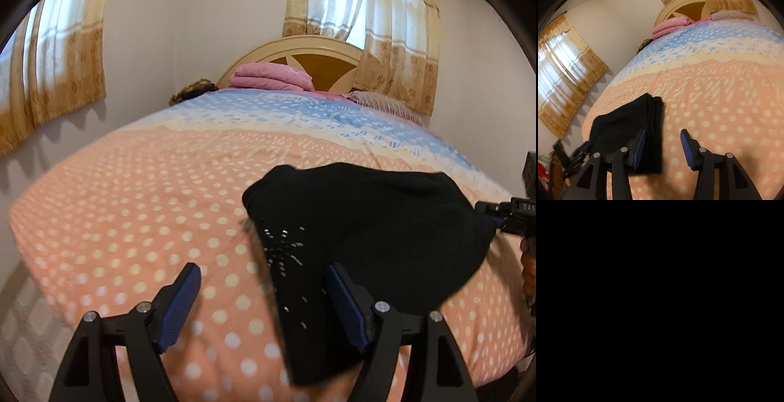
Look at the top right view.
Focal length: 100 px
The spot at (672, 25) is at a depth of 992 millimeters.
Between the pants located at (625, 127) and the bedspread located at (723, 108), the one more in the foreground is the bedspread.
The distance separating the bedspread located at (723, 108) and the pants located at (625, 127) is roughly 172 millimeters.
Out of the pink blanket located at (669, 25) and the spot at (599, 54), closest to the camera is the pink blanket located at (669, 25).
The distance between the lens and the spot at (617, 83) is 578 millimeters.
